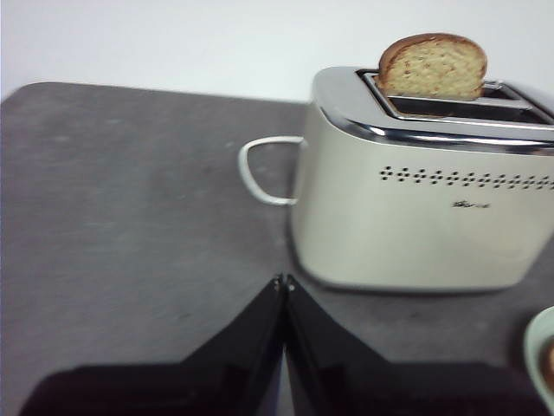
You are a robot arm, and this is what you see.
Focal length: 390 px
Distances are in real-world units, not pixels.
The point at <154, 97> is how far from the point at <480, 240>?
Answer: Approximately 61.9 centimetres.
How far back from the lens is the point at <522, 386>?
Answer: It's 5.3 centimetres away.
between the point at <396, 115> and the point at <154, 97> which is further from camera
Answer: The point at <154, 97> lies farther out.
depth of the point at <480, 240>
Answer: 35.5 centimetres from the camera.
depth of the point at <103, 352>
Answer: Around 32.8 centimetres.
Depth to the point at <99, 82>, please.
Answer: Depth: 75.9 centimetres.
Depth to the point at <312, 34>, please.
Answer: 74.4 centimetres from the camera.
